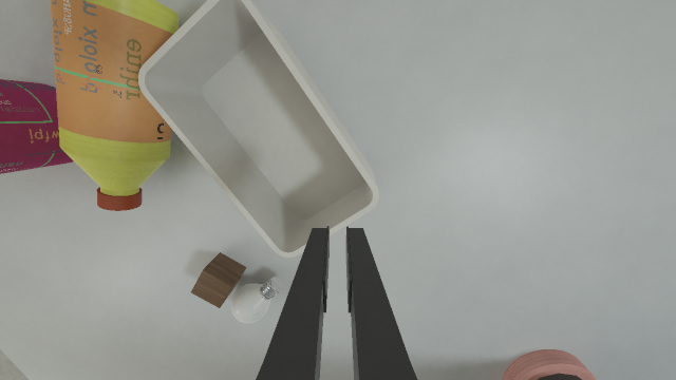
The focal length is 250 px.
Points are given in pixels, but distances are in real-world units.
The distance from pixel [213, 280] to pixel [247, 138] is 14.1 centimeters.
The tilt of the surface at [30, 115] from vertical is 0 deg.
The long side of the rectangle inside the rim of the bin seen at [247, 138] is 15.3 centimeters.
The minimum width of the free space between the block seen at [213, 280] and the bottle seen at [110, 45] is 8.1 centimeters.
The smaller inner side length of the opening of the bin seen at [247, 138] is 8.3 centimeters.
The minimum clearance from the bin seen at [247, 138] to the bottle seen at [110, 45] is 0.7 centimeters.
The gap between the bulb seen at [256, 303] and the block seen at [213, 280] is 0.5 centimeters.
